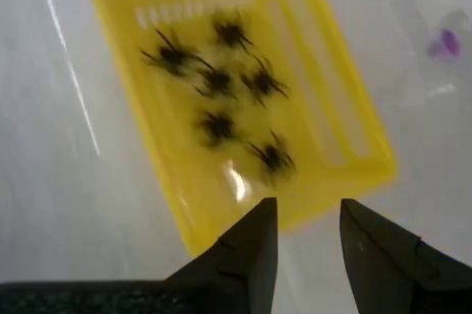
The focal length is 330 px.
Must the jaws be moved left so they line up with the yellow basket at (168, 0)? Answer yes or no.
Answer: Yes
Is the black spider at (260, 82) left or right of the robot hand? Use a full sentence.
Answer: To reach the black spider at (260, 82), the hand has to go left.
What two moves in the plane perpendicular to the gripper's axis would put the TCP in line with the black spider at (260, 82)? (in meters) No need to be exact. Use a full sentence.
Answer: To center the black spider at (260, 82) on the tool axis, the gripper moves 0.02 m to the left and 0.03 m up.
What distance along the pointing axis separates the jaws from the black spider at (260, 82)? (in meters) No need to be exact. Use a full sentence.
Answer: In the gripper's forward direction, the gap from the tips to the black spider at (260, 82) measures 0.12 m.
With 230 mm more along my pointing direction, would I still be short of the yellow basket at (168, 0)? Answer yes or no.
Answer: No
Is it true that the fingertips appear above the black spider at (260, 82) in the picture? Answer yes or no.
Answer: No.
